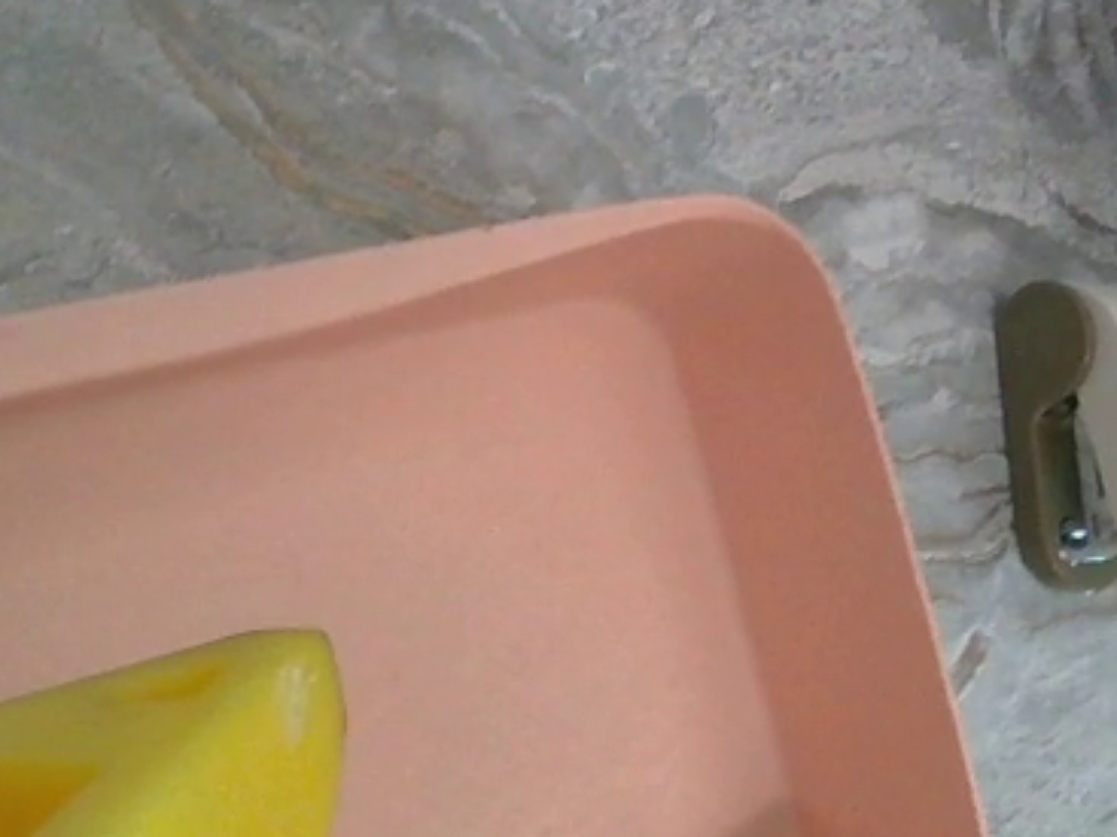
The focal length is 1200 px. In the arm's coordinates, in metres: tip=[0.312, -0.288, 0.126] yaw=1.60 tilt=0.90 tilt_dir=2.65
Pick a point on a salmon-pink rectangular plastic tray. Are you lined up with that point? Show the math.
Salmon-pink rectangular plastic tray: pixel (561, 461)
Where the gripper would land if it went straight down: (364, 659)
Gap right in the picture ≈ 0.031 m
Gap up in the picture ≈ 0.032 m
Picture right, in the arm's axes = (cos(yaw), sin(yaw)) = (cos(1.60), sin(1.60)) = (-0.029, 1.000)
Picture up, in the arm's axes = (-sin(yaw), cos(yaw)) = (-1.000, -0.029)
Move = gap right × picture right + gap up × picture up = 0.031 × (-0.029, 1.000) + 0.032 × (-1.000, -0.029) = (-0.033, 0.030) m
New position = tip + move = (0.312, -0.288) + (-0.033, 0.030) = (0.279, -0.258) m
Distance to move = √((-0.033)² + 0.030²) = 0.045 m
Lined up (within 0.02 m)? 0.045 ≥ 0.02, so no
